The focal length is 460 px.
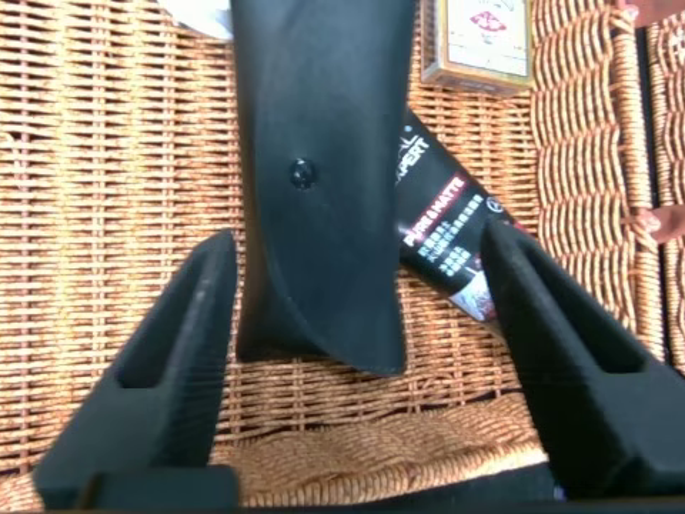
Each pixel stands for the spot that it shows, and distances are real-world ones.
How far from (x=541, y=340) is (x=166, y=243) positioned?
167mm

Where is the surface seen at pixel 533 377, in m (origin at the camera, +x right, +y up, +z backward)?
(0.040, -0.025, -0.098)

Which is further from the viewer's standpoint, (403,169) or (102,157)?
(403,169)

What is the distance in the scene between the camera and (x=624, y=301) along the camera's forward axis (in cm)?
23.5

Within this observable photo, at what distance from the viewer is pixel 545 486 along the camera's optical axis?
0.912ft

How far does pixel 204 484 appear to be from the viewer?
6.1 cm

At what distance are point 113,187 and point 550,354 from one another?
0.188 metres

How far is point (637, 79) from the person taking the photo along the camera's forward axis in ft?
0.769

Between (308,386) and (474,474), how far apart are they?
8.3 centimetres

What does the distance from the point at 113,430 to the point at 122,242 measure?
0.149 meters

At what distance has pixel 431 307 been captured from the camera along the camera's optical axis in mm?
254

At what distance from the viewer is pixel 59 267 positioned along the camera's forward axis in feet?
0.623

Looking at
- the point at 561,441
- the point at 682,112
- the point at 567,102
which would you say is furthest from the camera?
the point at 682,112

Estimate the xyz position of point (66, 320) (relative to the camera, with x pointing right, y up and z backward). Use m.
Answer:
(-0.117, -0.027, -0.189)

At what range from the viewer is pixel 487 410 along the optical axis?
0.244 meters

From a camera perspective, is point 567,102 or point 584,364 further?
point 567,102

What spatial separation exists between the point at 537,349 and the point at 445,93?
0.679ft

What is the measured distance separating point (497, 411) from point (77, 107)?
0.250 m

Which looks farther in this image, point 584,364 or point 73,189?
point 73,189

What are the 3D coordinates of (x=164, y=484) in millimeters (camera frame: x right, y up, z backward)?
(-24, -31, -61)

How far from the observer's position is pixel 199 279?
0.102m

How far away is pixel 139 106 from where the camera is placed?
0.686 ft

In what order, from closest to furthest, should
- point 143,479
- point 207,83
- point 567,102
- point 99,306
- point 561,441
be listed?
1. point 143,479
2. point 561,441
3. point 99,306
4. point 207,83
5. point 567,102
